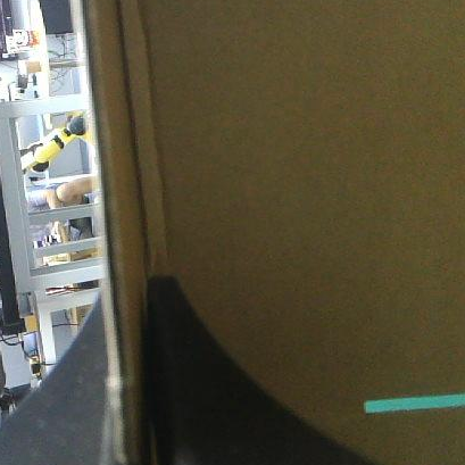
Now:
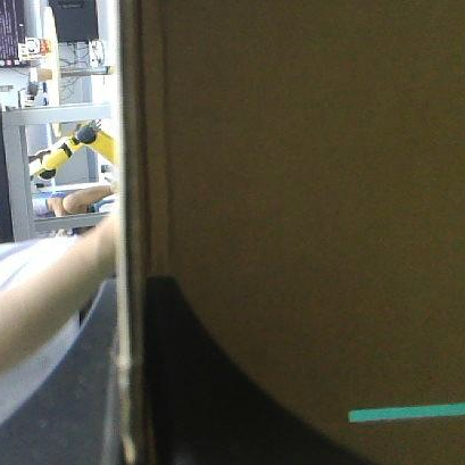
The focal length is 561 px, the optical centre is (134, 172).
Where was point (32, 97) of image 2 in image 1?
[22, 90]
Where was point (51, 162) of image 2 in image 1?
[44, 154]
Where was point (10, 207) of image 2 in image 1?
[3, 202]
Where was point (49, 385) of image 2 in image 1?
on the gripper
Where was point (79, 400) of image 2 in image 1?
on the gripper
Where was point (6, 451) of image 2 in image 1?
on the gripper
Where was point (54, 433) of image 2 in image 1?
on the gripper
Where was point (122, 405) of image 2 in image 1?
on the gripper
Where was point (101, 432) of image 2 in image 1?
on the gripper
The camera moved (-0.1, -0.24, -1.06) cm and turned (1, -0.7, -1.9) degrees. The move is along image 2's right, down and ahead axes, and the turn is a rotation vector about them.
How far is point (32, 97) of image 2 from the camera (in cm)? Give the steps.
Match in image 1: (22, 90)
Lens distortion: small
Corrected for the turn = (22, 90) rotated by (-1, 0.7, 1.9) degrees = (32, 97)
Parallax in x = 32 − 32 = 0 px, too small to triangulate
Estimated depth ≈ 353.0 cm
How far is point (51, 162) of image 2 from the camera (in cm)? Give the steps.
Match in image 1: (44, 154)
Lens distortion: small
Corrected for the turn = (44, 154) rotated by (-1, 0.7, 1.9) degrees = (52, 161)
Parallax in x = 52 − 51 = 1 px, too small to triangulate
Estimated depth ≈ 280.2 cm
